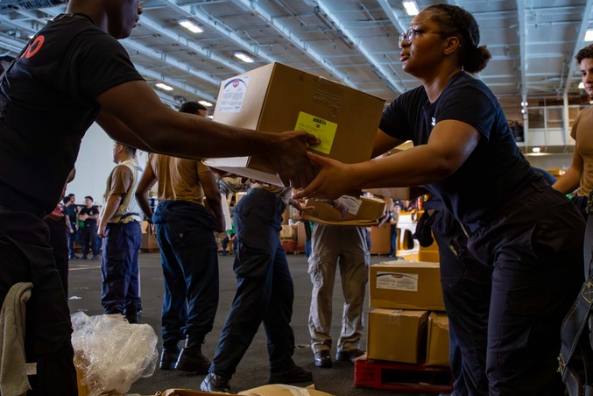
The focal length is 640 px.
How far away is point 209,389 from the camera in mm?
3273

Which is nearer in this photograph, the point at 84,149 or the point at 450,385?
the point at 450,385

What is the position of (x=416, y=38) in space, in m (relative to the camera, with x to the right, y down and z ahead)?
(0.41, -0.55, 2.23)

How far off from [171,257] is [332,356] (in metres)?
1.34

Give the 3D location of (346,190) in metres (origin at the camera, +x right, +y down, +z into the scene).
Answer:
(0.15, -0.02, 1.91)

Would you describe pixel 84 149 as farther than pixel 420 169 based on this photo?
Yes

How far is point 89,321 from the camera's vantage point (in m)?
2.90

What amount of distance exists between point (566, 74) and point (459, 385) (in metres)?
19.0

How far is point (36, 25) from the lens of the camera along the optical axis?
1485cm

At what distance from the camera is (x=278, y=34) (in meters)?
15.0

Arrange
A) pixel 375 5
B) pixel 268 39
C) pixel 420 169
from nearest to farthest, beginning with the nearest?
pixel 420 169
pixel 375 5
pixel 268 39

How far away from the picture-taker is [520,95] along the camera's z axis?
891 inches

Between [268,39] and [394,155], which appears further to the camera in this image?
[268,39]

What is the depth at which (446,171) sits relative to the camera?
1.85 m

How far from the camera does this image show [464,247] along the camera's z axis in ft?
10.1

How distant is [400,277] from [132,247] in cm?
253

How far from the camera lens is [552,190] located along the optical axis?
210 centimetres

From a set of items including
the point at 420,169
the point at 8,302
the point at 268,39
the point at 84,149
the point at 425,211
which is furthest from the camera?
the point at 84,149

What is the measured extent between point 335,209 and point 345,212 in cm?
15

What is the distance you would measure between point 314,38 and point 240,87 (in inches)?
557

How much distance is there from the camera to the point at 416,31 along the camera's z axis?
7.32 ft

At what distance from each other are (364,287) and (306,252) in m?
13.0

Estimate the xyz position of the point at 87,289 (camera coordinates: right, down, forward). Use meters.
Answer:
(-2.74, 1.20, 8.32)
